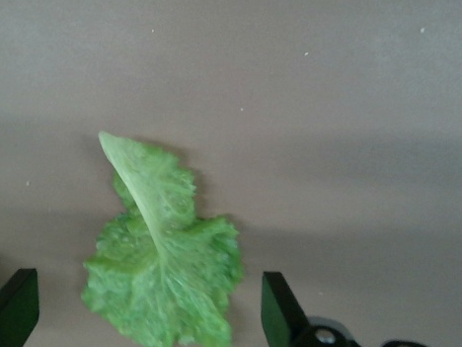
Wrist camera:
How far the fingers are from the lettuce leaf at (166, 271)?
A: 98 mm B: 49 mm
A
